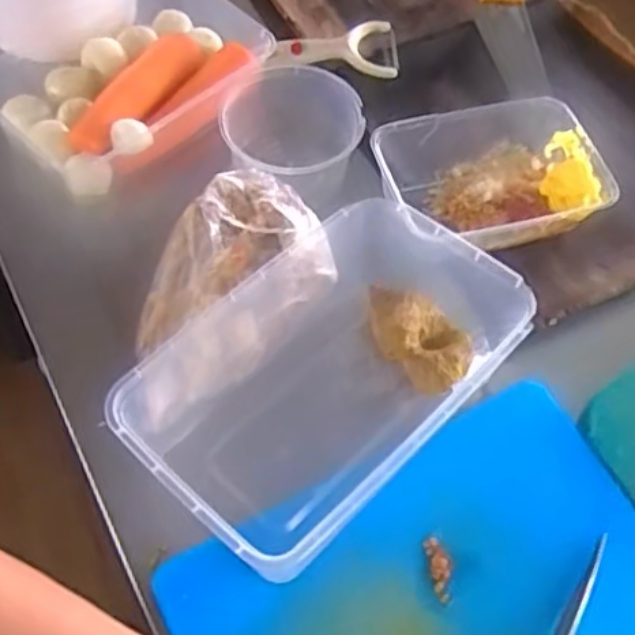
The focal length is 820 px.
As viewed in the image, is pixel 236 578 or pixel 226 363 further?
pixel 226 363

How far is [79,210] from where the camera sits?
70.9 centimetres

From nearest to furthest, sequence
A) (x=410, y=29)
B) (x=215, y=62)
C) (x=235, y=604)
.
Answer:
(x=235, y=604)
(x=215, y=62)
(x=410, y=29)

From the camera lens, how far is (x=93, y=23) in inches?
28.35

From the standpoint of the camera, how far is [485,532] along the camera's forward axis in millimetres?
533

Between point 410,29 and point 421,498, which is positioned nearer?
point 421,498

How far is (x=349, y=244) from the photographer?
60.5 cm

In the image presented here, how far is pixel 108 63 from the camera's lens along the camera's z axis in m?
0.700

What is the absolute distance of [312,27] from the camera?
2.481 ft

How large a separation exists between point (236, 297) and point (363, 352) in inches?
4.23

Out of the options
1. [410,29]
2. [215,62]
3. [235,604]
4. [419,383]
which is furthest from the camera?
[410,29]

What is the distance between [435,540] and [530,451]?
8.9cm

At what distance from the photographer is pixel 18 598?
373mm

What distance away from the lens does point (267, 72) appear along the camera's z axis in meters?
0.671

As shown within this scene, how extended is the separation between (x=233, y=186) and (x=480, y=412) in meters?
0.246

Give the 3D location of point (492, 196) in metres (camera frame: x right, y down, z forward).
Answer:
(0.142, -0.098, 0.661)

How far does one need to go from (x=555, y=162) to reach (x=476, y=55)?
156 millimetres

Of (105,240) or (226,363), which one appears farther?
(105,240)

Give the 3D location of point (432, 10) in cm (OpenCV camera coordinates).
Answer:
(11.3, -30.2, 79.0)

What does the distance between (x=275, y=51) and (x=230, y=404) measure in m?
0.333

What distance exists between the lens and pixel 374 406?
574mm

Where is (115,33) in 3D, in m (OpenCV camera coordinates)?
(-0.186, -0.261, 0.732)

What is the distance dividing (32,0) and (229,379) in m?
0.368
